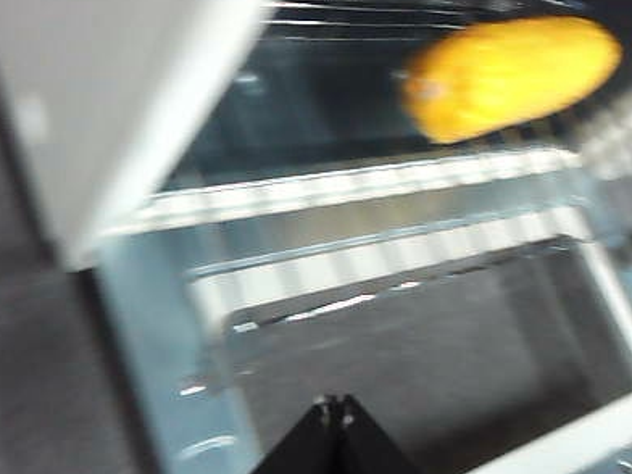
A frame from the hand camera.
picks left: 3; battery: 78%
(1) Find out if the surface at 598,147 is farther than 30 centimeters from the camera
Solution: yes
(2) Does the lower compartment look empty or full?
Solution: The lower compartment looks empty.
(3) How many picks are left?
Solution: 3 picks
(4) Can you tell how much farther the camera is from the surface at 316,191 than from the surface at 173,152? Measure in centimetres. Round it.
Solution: 13
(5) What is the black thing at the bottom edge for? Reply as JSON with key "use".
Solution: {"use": "gripping objects"}
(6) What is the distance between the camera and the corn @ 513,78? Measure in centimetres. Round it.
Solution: 31
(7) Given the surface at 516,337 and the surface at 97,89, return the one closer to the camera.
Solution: surface at 97,89
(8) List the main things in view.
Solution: yellow corn, clear shelf, clear bin, black gripper tips
